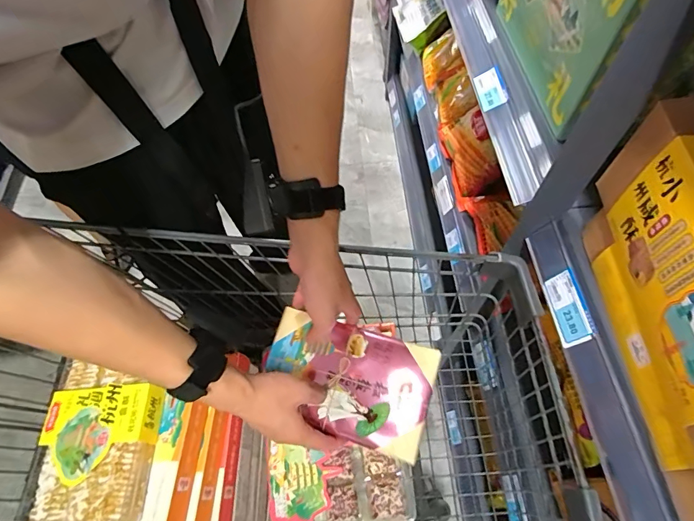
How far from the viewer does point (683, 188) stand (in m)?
0.335

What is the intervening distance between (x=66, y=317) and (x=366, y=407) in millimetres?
325

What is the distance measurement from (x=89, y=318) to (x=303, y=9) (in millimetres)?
288

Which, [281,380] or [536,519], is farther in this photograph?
[536,519]

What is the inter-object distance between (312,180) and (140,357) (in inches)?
8.37

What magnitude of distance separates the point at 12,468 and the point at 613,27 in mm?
836

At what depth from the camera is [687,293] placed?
0.328 m

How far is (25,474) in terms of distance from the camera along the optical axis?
0.462 meters

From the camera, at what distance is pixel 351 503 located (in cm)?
50.8

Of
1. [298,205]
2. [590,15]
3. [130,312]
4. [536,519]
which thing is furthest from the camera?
[536,519]

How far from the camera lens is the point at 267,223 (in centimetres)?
39.2

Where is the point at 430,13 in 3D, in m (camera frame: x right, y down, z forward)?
(0.226, -0.675, 1.151)

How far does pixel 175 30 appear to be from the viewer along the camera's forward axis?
41.5 cm

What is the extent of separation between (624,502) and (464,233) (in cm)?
59.2

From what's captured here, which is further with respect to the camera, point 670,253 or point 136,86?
point 136,86

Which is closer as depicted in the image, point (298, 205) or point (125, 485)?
point (298, 205)

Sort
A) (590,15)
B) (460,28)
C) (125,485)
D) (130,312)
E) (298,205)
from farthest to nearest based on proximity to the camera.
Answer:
(460,28), (590,15), (125,485), (298,205), (130,312)

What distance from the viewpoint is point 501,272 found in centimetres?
57.1

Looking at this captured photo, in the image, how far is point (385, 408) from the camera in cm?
47.3

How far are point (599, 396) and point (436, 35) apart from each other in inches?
41.80

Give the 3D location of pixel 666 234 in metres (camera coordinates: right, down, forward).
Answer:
(0.263, -0.021, 0.352)

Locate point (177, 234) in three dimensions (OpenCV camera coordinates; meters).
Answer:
(-0.212, -0.032, 0.495)

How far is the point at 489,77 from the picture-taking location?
2.149ft
